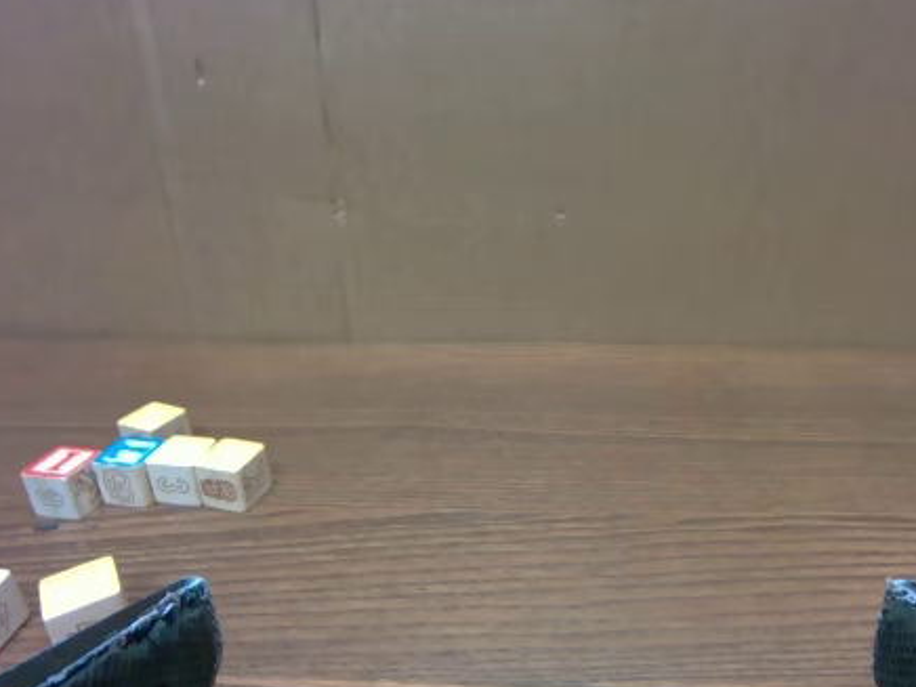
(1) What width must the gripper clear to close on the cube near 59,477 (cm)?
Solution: Roughly 3.9 centimetres.
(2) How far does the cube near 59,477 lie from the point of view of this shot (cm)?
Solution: Roughly 38.9 centimetres.
